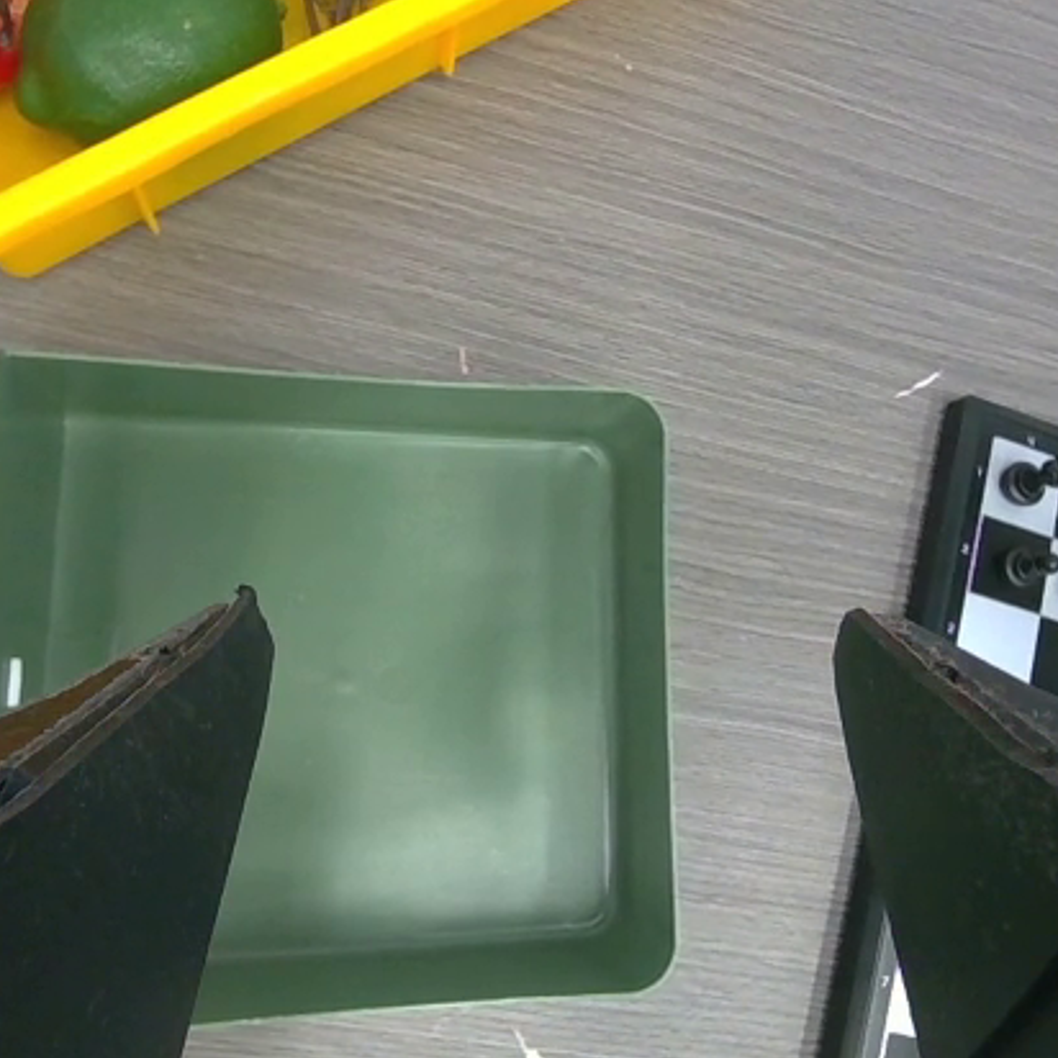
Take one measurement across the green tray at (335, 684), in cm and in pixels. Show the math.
Actual span ≈ 18.8 cm
Edges: (320, 378), (320, 1013)
Span in pixels = 1013 - 378 = 635 px
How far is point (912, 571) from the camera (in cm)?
39.5
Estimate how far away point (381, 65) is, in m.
0.35
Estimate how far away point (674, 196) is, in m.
0.40
